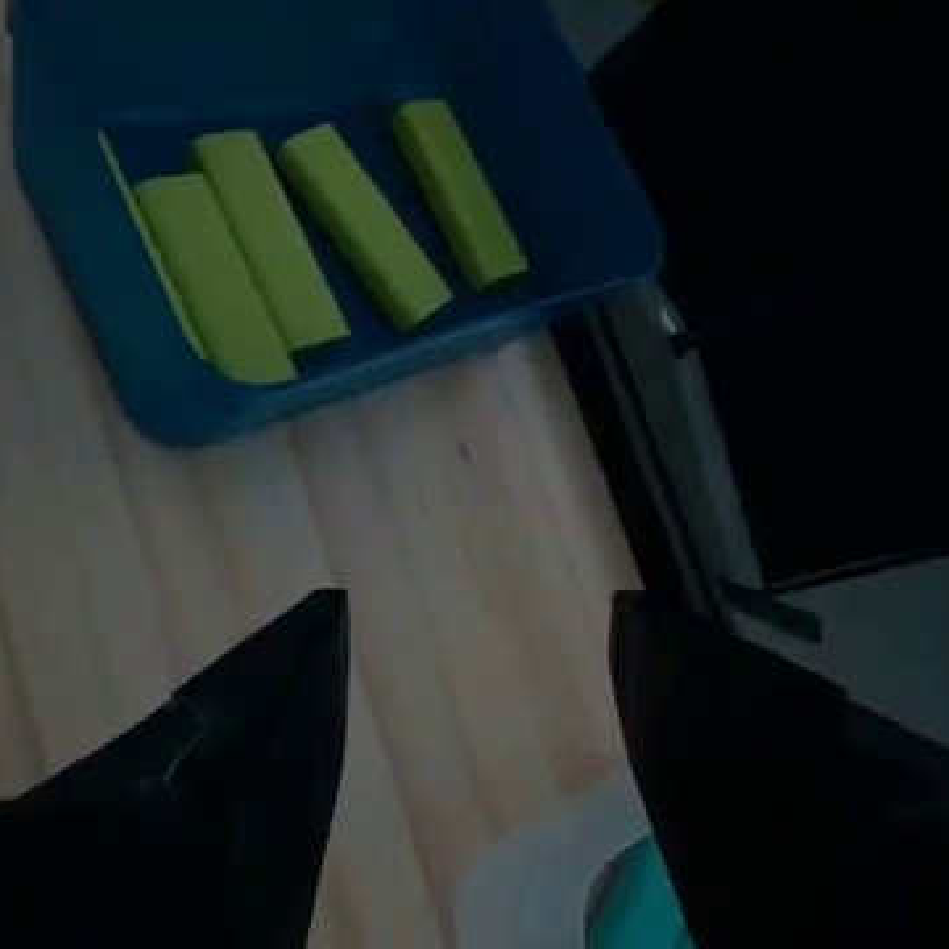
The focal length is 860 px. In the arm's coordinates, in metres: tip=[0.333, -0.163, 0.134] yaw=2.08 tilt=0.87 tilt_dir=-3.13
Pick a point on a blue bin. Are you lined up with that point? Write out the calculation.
Blue bin: pixel (162, 69)
Going straight down, the gripper lands at: (167, 726)
Offset right in the image ≈ -0.032 m
Offset up in the image ≈ 0.181 m
Image right, in the arm's axes = (cos(yaw), sin(yaw)) = (cos(2.08), sin(2.08)) = (-0.487, 0.873)
Image up, in the arm's axes = (-sin(yaw), cos(yaw)) = (-0.873, -0.487)
Move = offset right × image right + offset up × image up = -0.032 × (-0.487, 0.873) + 0.181 × (-0.873, -0.487) = (-0.142, -0.116) m
Goal = tip + move = (0.333, -0.163) + (-0.142, -0.116) = (0.191, -0.279) m
Length of the move = √((-0.142)² + (-0.116)²) = 0.183 m
Lined up (within 0.02 m)? 0.183 ≥ 0.02, so no
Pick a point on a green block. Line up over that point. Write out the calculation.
Green block: pixel (238, 170)
Going straight down, the gripper lands at: (167, 726)
Offset right in the image ≈ -0.001 m
Offset up in the image ≈ 0.169 m
Image right, in the arm's axes = (cos(yaw), sin(yaw)) = (cos(2.08), sin(2.08)) = (-0.487, 0.873)
Image up, in the arm's axes = (-sin(yaw), cos(yaw)) = (-0.873, -0.487)
Move = offset right × image right + offset up × image up = -0.001 × (-0.487, 0.873) + 0.169 × (-0.873, -0.487) = (-0.147, -0.083) m
Goal = tip + move = (0.333, -0.163) + (-0.147, -0.083) = (0.186, -0.246) m
Length of the move = √((-0.147)² + (-0.083)²) = 0.169 m
Lined up to begin with (within 0.02 m)? 0.169 ≥ 0.02, so no
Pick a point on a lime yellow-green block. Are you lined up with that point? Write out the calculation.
Lime yellow-green block: pixel (325, 172)
Going straight down, the gripper lands at: (167, 726)
Offset right in the image ≈ 0.029 m
Offset up in the image ≈ 0.181 m
Image right, in the arm's axes = (cos(yaw), sin(yaw)) = (cos(2.08), sin(2.08)) = (-0.487, 0.873)
Image up, in the arm's axes = (-sin(yaw), cos(yaw)) = (-0.873, -0.487)
Move = offset right × image right + offset up × image up = 0.029 × (-0.487, 0.873) + 0.181 × (-0.873, -0.487) = (-0.172, -0.063) m
Goal = tip + move = (0.333, -0.163) + (-0.172, -0.063) = (0.161, -0.226) m
Length of the move = √((-0.172)² + (-0.063)²) = 0.183 m
Lined up (within 0.02 m)? 0.183 ≥ 0.02, so no
